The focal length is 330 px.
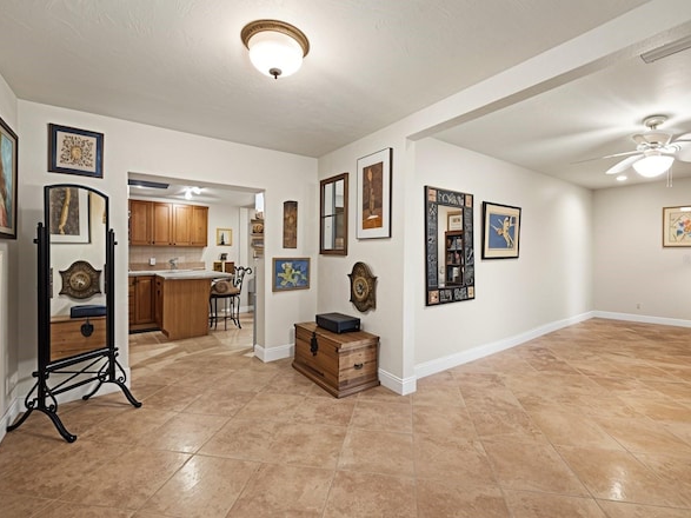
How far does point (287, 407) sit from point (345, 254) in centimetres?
164

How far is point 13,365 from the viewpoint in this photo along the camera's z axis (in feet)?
8.34

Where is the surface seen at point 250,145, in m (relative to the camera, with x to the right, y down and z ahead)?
(-1.05, -1.26, 3.65)

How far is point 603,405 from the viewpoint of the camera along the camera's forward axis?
8.82 feet

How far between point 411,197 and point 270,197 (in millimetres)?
1730

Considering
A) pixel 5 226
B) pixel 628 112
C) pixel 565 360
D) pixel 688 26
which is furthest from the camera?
pixel 565 360

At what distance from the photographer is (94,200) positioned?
269cm

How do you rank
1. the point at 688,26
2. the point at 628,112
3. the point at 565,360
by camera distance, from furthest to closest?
the point at 565,360 > the point at 628,112 > the point at 688,26

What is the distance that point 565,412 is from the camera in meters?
2.58

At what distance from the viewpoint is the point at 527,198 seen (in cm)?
458

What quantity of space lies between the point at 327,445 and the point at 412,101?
2.56m

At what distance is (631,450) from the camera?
6.79 ft

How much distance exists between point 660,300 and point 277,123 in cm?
703

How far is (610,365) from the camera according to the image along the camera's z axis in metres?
3.64

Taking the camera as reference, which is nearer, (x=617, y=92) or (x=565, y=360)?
(x=617, y=92)

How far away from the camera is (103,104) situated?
8.69 ft

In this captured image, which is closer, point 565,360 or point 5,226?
point 5,226

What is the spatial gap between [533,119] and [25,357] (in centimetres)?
468

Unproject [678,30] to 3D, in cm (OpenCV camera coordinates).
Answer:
(150, -103, 143)

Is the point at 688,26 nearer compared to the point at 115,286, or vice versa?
the point at 688,26

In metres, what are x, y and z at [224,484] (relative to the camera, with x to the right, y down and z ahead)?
(-0.65, 1.22, 1.79)

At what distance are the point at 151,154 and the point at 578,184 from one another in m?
6.46

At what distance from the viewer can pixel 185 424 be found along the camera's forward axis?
242cm
